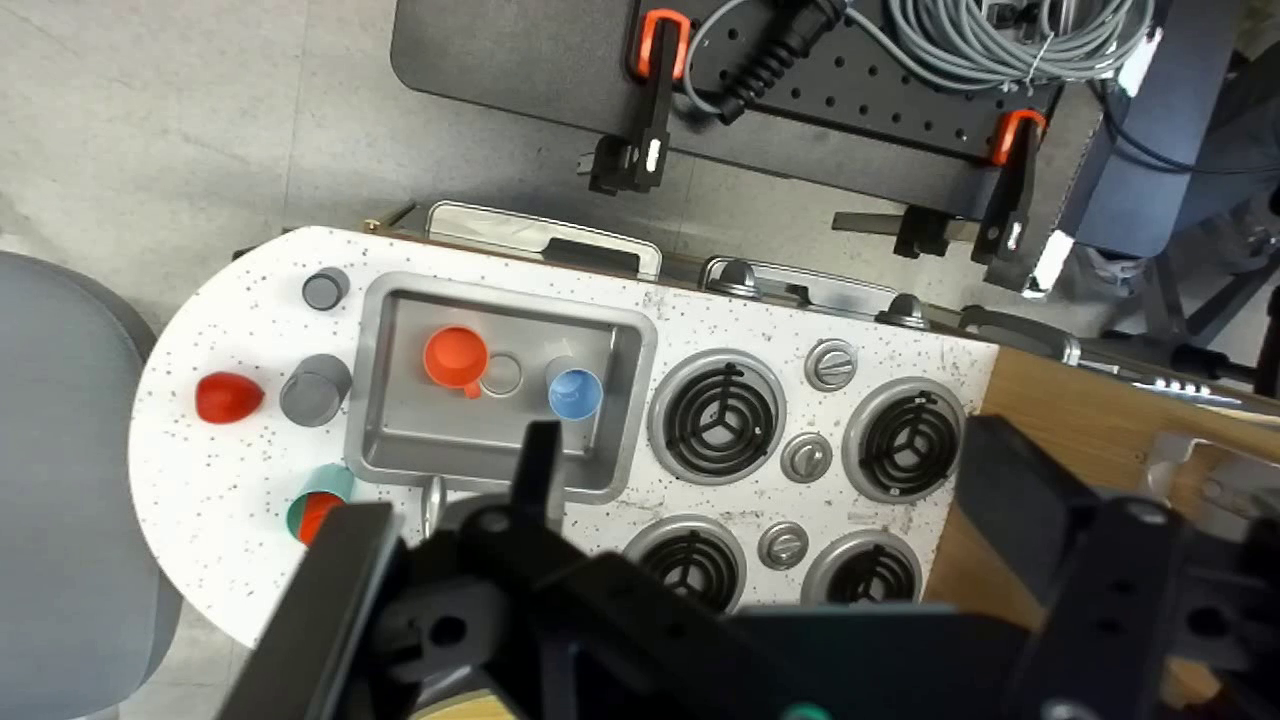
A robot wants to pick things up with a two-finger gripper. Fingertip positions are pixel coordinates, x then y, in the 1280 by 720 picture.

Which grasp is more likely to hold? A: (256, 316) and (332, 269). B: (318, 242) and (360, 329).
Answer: B

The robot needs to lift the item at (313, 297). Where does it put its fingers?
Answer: [[325, 259], [345, 319]]

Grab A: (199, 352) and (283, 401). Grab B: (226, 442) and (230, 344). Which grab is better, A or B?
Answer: B

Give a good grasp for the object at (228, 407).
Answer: [[227, 427], [234, 361]]

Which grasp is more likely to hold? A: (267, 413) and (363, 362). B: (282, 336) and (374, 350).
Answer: A

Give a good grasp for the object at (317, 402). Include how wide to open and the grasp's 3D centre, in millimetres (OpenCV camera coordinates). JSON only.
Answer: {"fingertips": [[290, 436], [339, 346]], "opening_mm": 82, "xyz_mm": [-254, 25, 577]}

